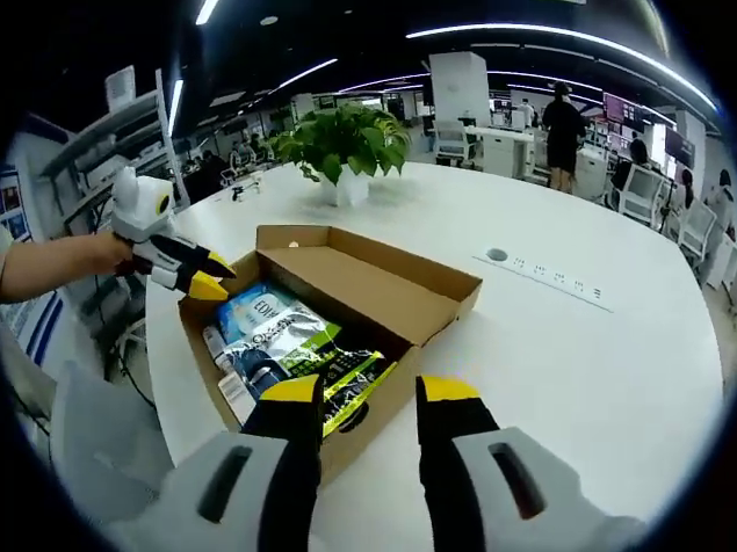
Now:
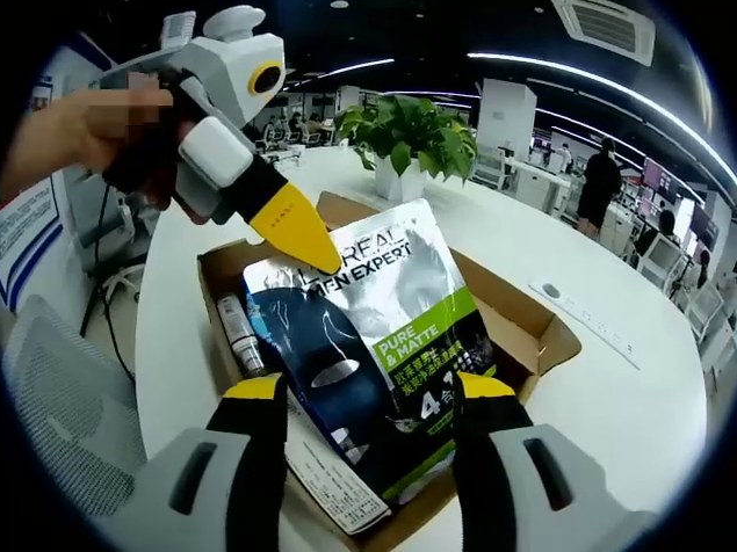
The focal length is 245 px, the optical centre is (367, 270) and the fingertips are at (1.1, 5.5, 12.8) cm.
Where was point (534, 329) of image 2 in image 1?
[458, 295]
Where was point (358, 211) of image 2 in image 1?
[298, 233]
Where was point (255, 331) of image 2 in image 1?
[229, 346]
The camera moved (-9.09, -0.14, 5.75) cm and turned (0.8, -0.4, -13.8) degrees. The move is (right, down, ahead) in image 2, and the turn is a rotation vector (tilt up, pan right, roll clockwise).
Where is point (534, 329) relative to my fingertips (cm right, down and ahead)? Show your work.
Same point in image 1: (458, 295)
Lens distortion: too large to triangulate
Depth by eye ≈ 24.7 cm
Right of the camera ≈ 20.8 cm
Down from the camera ≈ 7.4 cm
From the fingertips = (right, down, depth) − fingertips = (20.8, 7.4, 24.7) − (1.1, 5.5, 12.8) = (19.7, 1.9, 11.9) cm
Is that point where the fingertips would close? no
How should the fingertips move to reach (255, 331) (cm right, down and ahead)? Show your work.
Same point in image 1: (229, 346)
Lens distortion: too large to triangulate
Depth by eye ≈ 21.9 cm
Right of the camera ≈ -11.1 cm
Down from the camera ≈ 6.0 cm
From the fingertips = (right, down, depth) − fingertips = (-11.1, 6.0, 21.9) − (1.1, 5.5, 12.8) = (-12.2, 0.5, 9.1) cm
Is that point where the fingertips would close? no
